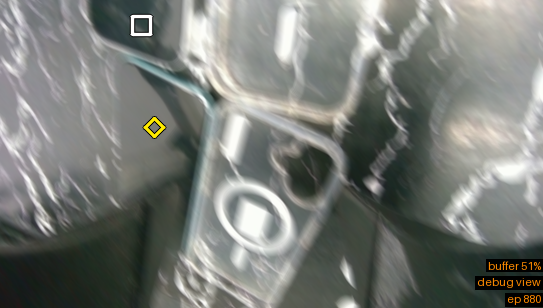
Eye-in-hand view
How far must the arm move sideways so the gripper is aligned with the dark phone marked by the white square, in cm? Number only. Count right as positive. -6.4
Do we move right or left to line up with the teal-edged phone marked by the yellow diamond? left
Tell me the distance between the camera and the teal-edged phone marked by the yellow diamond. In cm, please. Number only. 18.5
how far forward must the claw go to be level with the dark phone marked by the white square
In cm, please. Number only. 7.1
